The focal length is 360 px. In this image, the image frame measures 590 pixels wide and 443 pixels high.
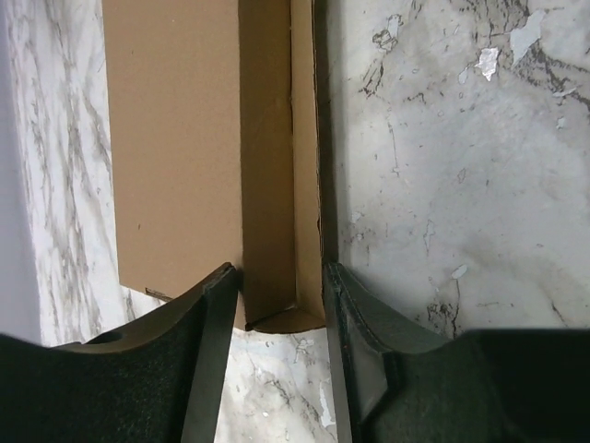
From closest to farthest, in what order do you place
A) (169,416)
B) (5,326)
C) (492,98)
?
(169,416), (492,98), (5,326)

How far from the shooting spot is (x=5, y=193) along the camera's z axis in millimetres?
541

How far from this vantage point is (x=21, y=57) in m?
0.50

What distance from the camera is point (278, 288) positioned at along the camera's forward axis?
0.16m

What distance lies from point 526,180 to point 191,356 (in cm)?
10.4

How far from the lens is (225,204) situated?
0.491ft

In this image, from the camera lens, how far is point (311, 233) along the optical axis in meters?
0.15

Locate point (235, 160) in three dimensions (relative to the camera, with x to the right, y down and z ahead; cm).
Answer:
(-2.5, -2.6, 14.3)

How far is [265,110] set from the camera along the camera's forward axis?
0.15 metres

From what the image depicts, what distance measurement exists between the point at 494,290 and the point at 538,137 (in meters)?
0.05

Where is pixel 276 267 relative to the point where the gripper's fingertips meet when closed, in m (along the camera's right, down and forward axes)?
(-0.002, -0.001, 0.006)

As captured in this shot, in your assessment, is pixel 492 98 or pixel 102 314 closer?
pixel 492 98

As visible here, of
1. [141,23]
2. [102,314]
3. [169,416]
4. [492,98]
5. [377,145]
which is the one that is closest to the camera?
[169,416]

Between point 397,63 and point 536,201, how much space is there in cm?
6.7

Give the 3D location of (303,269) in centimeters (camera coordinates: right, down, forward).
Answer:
(0.2, 1.9, 15.9)

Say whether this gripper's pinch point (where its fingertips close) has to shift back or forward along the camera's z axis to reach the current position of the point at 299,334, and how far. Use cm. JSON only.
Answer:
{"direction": "forward", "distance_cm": 2.4}

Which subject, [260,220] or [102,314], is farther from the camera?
[102,314]

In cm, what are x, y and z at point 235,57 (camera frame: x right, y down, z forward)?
(-2.4, -6.5, 13.8)

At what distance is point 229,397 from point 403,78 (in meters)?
0.20

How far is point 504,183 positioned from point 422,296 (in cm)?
4.7

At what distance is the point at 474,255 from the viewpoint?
0.12 meters

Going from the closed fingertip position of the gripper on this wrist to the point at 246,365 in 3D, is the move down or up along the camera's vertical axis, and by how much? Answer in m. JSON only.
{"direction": "down", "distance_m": 0.060}

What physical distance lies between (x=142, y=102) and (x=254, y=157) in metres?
0.09

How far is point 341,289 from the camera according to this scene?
4.30 inches

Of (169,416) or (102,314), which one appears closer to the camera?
(169,416)

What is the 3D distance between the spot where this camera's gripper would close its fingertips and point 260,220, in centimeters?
2.3

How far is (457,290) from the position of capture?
0.401 feet
